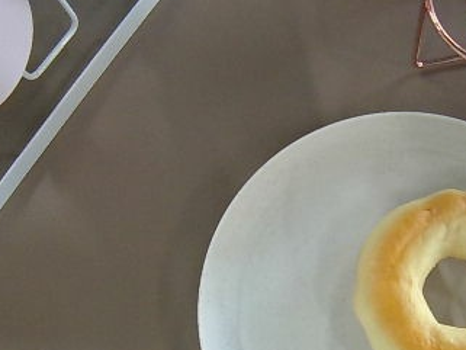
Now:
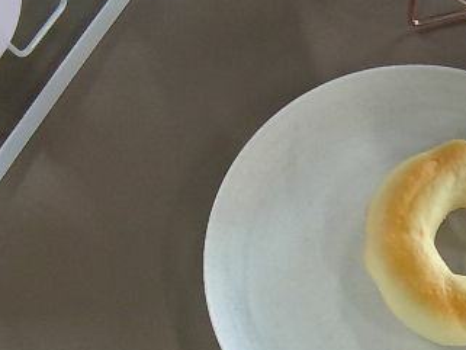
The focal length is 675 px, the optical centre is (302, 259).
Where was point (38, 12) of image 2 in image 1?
[49, 33]
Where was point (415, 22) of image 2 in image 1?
[419, 64]
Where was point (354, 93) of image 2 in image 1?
[354, 136]
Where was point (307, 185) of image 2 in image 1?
[303, 223]
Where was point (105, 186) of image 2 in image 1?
[107, 212]
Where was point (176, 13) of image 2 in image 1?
[184, 41]
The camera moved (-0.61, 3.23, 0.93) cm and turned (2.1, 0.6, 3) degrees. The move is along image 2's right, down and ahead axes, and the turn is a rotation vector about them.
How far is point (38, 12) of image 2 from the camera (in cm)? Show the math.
In image 1: (49, 33)
Lens distortion: small
Corrected for the turn = (49, 33) rotated by (-2.1, -0.6, -3) degrees = (33, 73)
Disparity in y = 73 - 12 = 61 px
Pixels from centre = 73 - 259 = -186 px
Depth = (focal length * move down - pixels from centre * move ahead) / disparity = (675 * 3.23 - (-186) * 0.93) / 61 = (2180.25 - (-172.98)) / 61 = 2353.23 / 61 = 38.6 cm
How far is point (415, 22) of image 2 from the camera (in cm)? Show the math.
In image 1: (419, 64)
Lens distortion: small
Corrected for the turn = (419, 64) rotated by (-2.1, -0.6, -3) degrees = (401, 85)
Disparity in y = 85 - 22 = 63 px
Pixels from centre = 85 - 259 = -174 px
Depth = (focal length * move down - pixels from centre * move ahead) / disparity = (675 * 3.23 - (-174) * 0.93) / 63 = (2180.25 - (-161.82)) / 63 = 2342.07 / 63 = 37.2 cm
